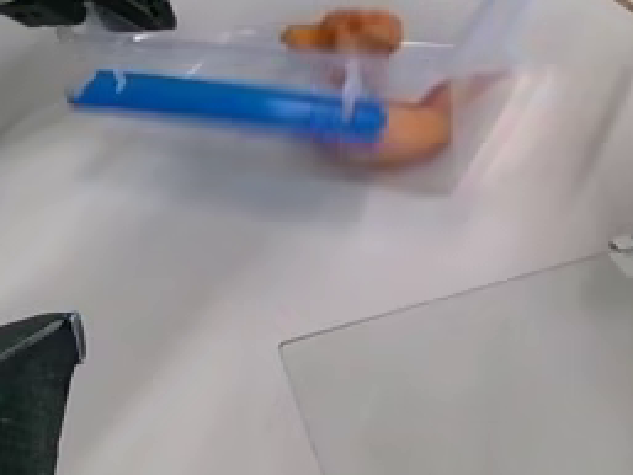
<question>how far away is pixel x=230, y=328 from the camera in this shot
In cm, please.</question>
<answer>about 36.9 cm</answer>
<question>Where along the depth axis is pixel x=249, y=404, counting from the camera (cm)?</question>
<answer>about 33.4 cm</answer>
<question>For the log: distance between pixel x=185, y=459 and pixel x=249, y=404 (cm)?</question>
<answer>about 2.9 cm</answer>
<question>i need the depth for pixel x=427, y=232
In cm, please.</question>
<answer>about 39.6 cm</answer>
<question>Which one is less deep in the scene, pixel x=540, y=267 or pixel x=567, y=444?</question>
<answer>pixel x=567, y=444</answer>
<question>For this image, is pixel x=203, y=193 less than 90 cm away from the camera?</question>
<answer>yep</answer>
